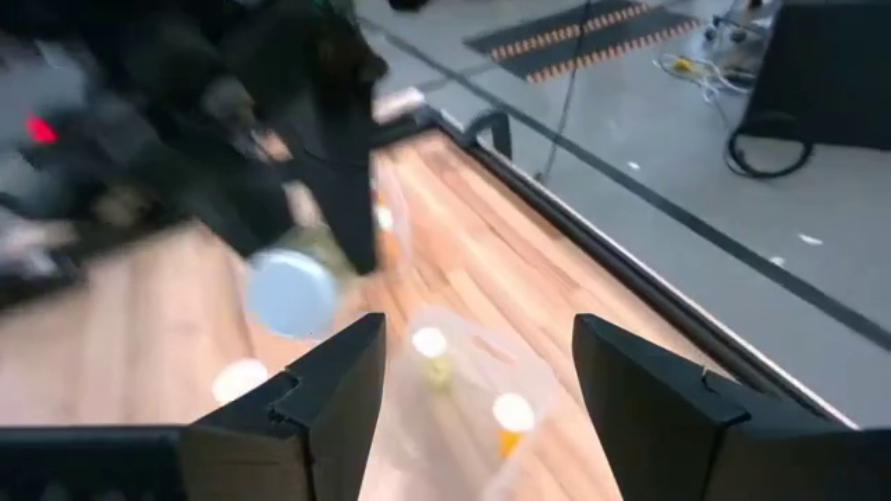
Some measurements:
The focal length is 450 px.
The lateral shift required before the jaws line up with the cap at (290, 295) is 0.060 m left.
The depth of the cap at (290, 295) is 0.149 m.
